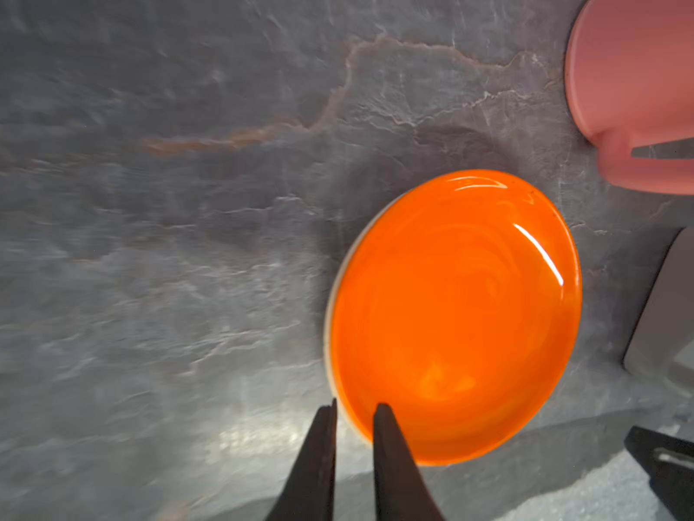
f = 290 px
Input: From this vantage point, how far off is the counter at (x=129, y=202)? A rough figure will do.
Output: Around 13 cm.
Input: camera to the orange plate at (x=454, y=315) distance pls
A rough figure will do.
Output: Around 17 cm.
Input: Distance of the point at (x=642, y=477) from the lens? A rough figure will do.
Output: Around 27 cm.
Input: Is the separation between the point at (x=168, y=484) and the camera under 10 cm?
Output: No.
